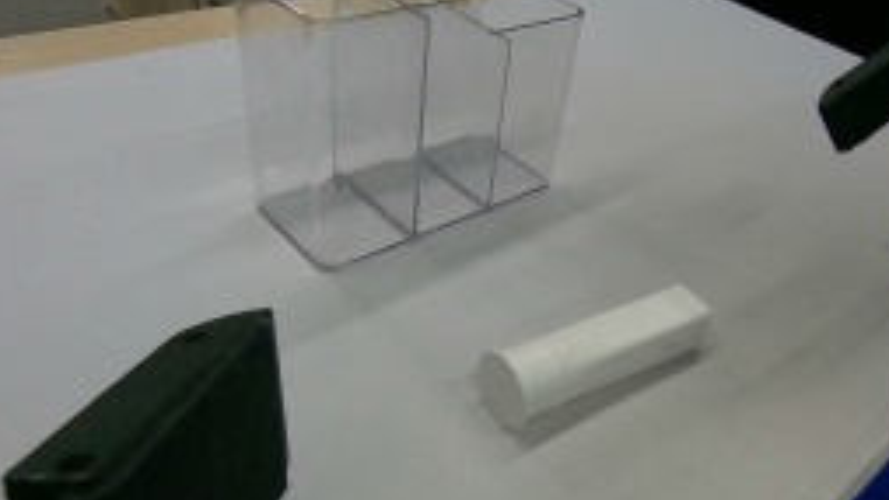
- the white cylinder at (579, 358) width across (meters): 0.023
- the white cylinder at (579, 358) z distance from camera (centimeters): 25.0
